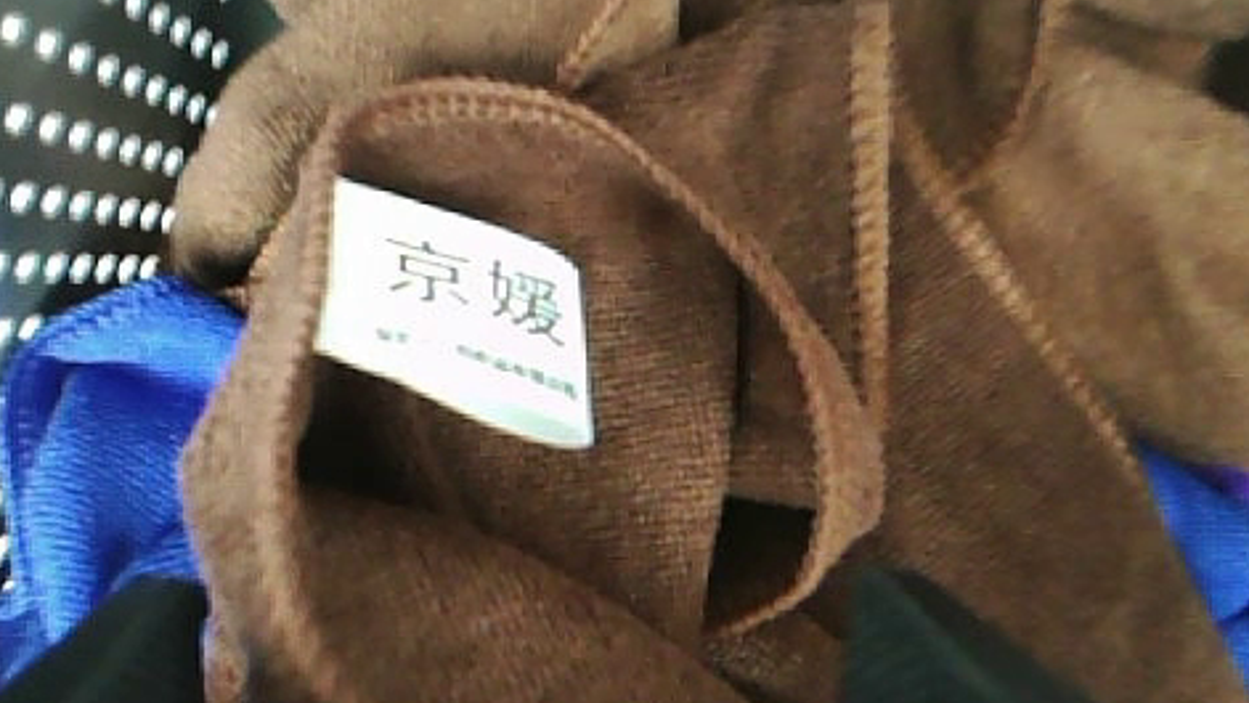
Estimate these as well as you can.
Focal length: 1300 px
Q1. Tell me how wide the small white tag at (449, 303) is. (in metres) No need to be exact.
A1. Probably around 0.03 metres.

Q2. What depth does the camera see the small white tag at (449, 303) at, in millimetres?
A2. About 141 millimetres from the camera.

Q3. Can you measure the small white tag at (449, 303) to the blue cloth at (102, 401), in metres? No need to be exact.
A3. That's roughly 0.08 metres.

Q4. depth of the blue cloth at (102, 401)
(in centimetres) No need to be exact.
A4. The depth is 20 centimetres.

